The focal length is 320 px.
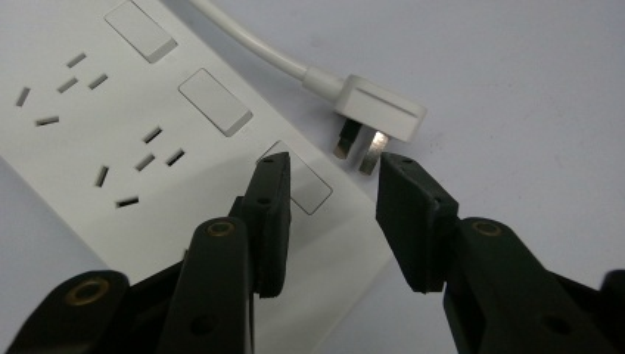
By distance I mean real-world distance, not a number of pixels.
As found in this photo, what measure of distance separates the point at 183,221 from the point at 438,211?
0.289 ft

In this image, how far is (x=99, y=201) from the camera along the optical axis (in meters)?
0.12

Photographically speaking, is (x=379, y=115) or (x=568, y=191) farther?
(x=568, y=191)

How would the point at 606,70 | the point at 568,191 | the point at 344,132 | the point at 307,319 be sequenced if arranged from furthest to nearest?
the point at 606,70
the point at 568,191
the point at 344,132
the point at 307,319

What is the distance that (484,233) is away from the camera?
7.1 cm

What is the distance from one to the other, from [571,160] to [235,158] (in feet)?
0.57

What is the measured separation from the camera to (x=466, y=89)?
0.17m

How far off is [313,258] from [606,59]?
210 millimetres

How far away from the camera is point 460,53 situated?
0.573ft

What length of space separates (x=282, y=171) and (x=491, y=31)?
164 mm

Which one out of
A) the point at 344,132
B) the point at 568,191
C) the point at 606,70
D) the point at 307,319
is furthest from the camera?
the point at 606,70

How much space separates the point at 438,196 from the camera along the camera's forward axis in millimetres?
77

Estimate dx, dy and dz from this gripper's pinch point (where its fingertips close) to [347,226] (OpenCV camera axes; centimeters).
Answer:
(0.3, 1.7, 1.1)

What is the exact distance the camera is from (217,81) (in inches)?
5.11

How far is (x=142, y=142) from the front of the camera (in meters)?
0.12

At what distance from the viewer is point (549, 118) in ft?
0.57

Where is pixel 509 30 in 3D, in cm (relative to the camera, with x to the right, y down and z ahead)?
(11.3, -8.4, 18.2)

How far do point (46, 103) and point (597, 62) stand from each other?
278 millimetres

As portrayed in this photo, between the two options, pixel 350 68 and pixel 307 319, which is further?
pixel 350 68

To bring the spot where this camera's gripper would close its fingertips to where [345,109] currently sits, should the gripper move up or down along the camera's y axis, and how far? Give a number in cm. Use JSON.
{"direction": "up", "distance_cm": 2.9}

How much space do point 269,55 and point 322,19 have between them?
0.161 feet

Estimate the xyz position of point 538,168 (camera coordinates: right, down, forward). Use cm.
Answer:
(11.8, -0.4, 16.5)

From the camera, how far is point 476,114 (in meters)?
0.17

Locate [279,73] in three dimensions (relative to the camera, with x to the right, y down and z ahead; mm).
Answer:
(-17, -52, 160)

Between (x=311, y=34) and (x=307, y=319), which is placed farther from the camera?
(x=311, y=34)

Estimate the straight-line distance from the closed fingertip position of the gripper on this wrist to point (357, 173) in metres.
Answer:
0.04

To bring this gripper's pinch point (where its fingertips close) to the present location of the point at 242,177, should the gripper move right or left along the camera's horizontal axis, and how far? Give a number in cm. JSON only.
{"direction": "left", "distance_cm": 3.7}
